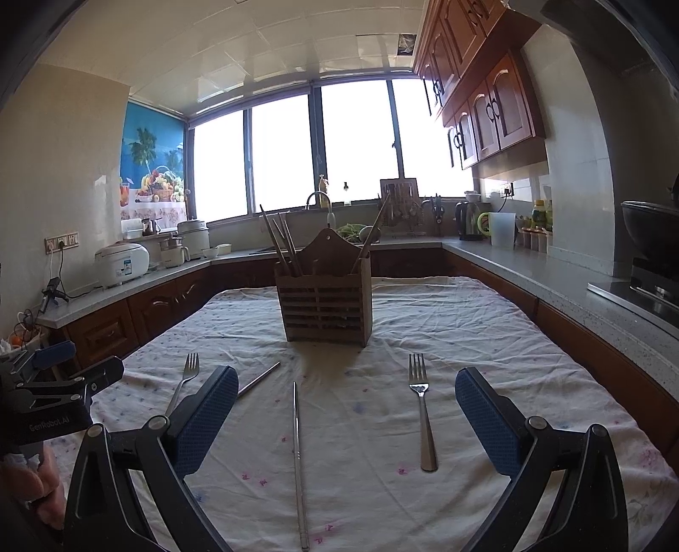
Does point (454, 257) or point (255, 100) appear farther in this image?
point (255, 100)

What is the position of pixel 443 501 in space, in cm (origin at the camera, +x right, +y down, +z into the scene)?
(7.4, 15.6, 13.7)

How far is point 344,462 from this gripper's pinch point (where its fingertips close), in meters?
0.129

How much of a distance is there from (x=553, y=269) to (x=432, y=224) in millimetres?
1188

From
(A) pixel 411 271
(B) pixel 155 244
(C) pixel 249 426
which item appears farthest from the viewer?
(B) pixel 155 244

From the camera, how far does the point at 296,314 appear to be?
42.7 cm

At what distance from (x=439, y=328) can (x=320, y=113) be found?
7.169 feet

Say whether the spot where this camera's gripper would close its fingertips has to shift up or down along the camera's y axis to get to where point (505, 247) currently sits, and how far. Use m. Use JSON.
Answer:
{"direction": "up", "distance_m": 0.226}

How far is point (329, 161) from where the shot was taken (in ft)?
6.514

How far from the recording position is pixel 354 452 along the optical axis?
20.4 cm

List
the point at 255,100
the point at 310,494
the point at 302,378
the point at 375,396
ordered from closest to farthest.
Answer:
the point at 310,494 → the point at 375,396 → the point at 302,378 → the point at 255,100

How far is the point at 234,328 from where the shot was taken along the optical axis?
514mm

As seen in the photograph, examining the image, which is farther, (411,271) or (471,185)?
(471,185)

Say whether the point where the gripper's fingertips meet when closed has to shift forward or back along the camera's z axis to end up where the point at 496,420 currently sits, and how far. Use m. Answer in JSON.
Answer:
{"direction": "back", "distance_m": 0.061}

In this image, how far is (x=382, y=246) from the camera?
138.7 cm

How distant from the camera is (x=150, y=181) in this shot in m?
1.587

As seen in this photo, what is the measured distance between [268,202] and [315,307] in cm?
201.4

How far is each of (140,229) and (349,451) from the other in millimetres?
2035

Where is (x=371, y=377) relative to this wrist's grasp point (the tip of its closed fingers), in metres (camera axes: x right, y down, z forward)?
(0.033, 0.074, 0.194)

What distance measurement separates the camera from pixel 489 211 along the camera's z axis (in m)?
1.729

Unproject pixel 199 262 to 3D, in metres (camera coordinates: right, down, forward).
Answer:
(-0.936, -0.189, 1.496)

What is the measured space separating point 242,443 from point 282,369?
0.147 m

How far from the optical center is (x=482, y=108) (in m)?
0.990

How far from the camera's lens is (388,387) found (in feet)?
0.972

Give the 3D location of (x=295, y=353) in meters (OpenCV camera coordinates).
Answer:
(-0.078, 0.098, 0.398)

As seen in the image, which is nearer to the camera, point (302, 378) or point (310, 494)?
point (310, 494)

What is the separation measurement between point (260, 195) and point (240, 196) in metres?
0.196
